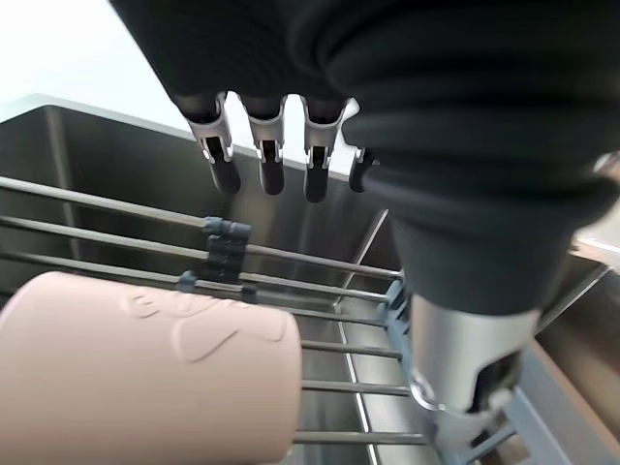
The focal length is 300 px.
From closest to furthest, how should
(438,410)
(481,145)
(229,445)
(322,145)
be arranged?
1. (481,145)
2. (438,410)
3. (229,445)
4. (322,145)

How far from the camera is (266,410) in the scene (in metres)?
0.120

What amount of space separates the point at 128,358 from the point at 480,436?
0.193 metres

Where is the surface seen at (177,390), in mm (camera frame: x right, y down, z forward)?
(-51, 53, 113)

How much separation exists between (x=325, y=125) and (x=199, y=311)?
101 millimetres

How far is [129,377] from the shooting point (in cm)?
10.9

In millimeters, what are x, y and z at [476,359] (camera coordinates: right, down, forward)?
(32, 22, 61)

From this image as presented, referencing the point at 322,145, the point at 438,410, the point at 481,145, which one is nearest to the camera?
the point at 481,145

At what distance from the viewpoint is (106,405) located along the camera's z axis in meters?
0.104

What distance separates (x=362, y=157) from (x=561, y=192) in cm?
10.0

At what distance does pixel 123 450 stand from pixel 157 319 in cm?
4.7

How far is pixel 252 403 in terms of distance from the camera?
11.9 cm

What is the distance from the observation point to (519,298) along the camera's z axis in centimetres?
5.4

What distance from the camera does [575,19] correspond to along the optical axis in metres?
0.037

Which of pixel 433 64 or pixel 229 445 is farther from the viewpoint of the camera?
pixel 229 445

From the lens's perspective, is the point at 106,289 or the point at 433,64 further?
the point at 106,289

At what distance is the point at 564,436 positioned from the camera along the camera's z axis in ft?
0.518

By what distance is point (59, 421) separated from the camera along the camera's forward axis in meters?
0.098

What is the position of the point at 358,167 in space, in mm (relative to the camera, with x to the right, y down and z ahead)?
(21, -41, 149)

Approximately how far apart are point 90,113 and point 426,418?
1.141 feet

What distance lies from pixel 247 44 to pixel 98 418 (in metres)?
0.123

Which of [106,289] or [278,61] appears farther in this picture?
[106,289]

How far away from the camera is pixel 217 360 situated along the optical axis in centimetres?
12.3
